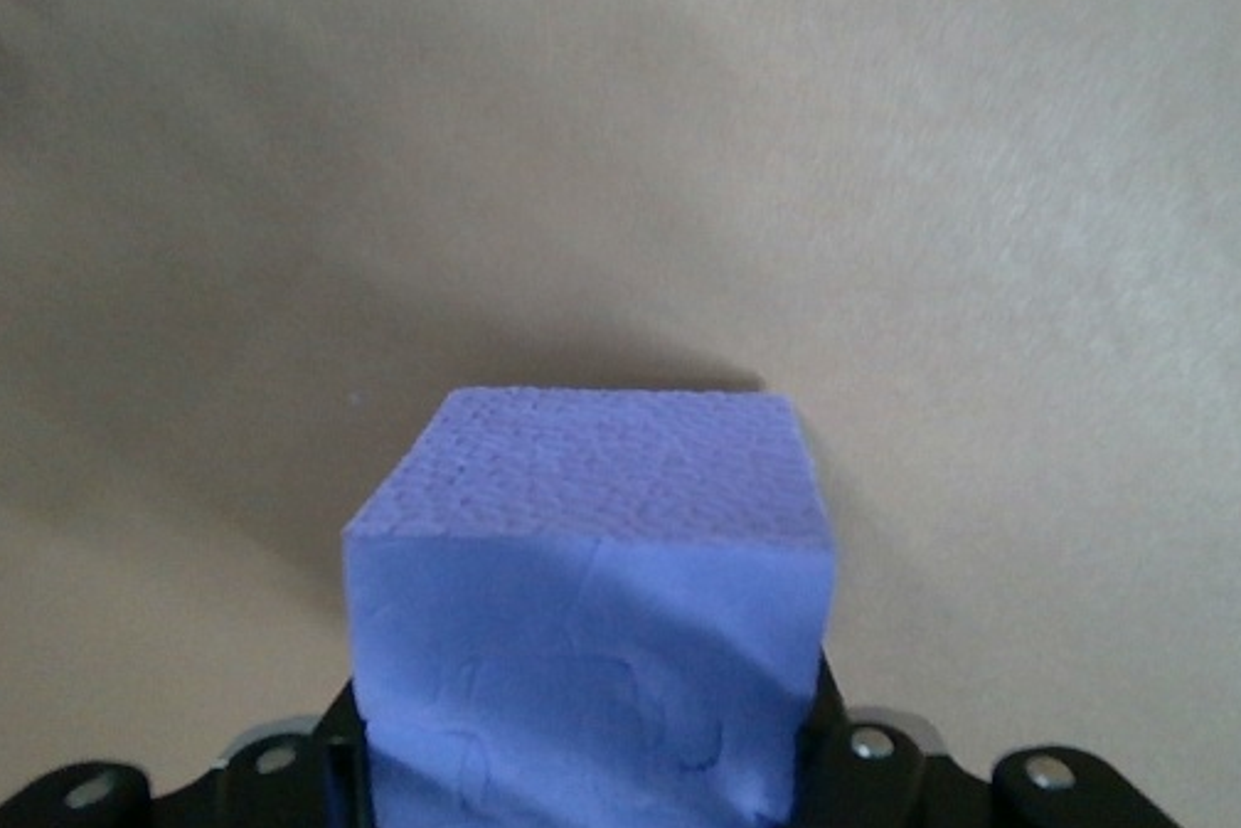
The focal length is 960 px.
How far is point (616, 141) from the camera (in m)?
0.16
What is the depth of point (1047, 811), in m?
0.10
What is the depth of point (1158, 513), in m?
0.18
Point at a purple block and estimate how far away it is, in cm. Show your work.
Position in the image: (589, 572)
Edges: (353, 640), (818, 640)
Apparent size = 818 - 353 = 465 px
Physical size ~ 5.7 cm
Distance = focal length * physical size / apparent size = 960 * 5.7 / 465 = 11.8 cm
